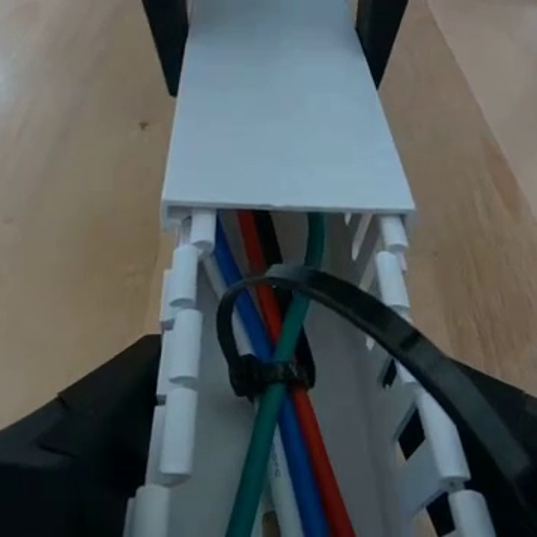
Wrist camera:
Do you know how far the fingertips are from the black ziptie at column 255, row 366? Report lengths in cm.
The gap from the gripper tips to the black ziptie at column 255, row 366 is around 0.8 centimeters.
